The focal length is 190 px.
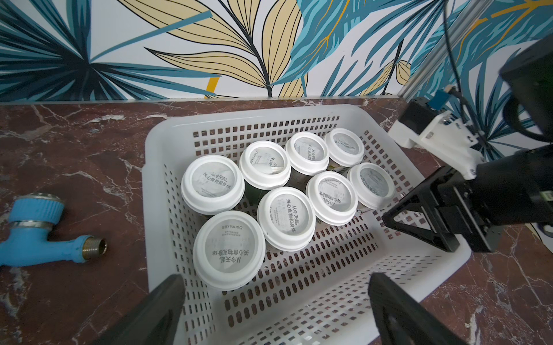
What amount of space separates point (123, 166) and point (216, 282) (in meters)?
0.240

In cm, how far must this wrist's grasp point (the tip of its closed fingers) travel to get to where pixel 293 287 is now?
19.3

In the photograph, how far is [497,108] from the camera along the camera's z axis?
518 mm

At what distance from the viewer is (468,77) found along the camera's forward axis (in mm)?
563

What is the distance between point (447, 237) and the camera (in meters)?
0.211

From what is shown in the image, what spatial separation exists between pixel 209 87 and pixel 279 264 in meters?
0.377

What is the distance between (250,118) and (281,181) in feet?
0.315

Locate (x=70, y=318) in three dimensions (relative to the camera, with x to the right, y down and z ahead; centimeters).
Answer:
(-21.0, 14.1, 19.7)

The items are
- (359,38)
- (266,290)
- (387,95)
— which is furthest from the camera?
(387,95)

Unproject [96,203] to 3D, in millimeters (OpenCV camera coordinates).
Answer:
(-243, 41, 261)

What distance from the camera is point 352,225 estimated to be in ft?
1.096

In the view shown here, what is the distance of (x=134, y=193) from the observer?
0.921 feet

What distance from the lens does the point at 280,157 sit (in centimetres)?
27.4

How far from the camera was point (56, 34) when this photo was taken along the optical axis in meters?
0.291

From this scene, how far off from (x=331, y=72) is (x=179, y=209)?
1.675ft

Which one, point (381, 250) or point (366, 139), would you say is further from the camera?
point (366, 139)

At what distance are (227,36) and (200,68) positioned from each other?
0.266ft

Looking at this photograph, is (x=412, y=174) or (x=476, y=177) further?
(x=412, y=174)

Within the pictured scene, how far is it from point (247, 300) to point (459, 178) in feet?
0.872

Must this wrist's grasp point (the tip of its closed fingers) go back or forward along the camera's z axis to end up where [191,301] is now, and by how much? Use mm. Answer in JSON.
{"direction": "forward", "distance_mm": 74}

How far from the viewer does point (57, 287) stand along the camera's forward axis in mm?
207

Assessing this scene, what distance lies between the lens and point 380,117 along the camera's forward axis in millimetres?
567

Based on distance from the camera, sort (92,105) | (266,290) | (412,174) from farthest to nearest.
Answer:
(92,105)
(412,174)
(266,290)

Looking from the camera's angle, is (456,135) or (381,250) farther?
(381,250)

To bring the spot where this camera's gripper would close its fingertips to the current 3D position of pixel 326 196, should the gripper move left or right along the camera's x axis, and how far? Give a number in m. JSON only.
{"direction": "right", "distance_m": 0.071}

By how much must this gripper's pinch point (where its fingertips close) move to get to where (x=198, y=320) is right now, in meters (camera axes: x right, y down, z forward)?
(-0.069, 0.075, 0.078)

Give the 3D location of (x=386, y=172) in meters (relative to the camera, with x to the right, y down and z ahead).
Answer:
(0.175, 0.002, 0.308)
